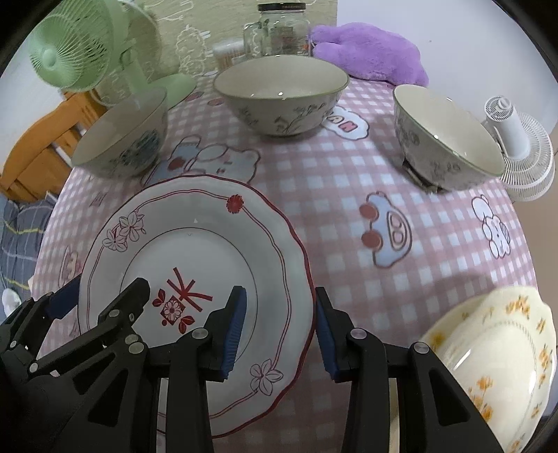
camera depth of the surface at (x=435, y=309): 5.0 in
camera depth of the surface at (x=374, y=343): 2.7 in
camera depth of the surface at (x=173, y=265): 5.6 in
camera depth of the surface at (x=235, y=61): 9.8 in
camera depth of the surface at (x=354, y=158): 7.5 in
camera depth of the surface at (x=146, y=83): 10.0 in
